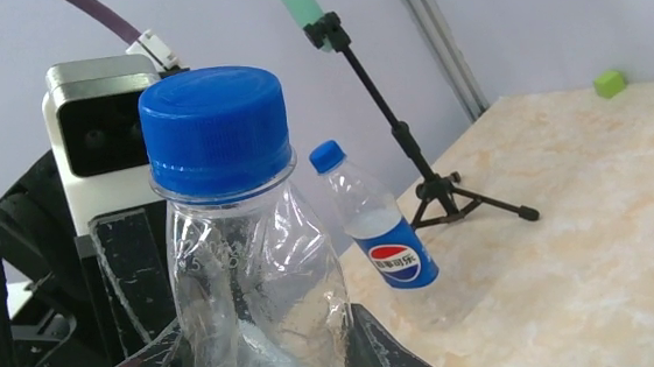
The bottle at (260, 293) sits 4.5cm from the gripper's fingertips.
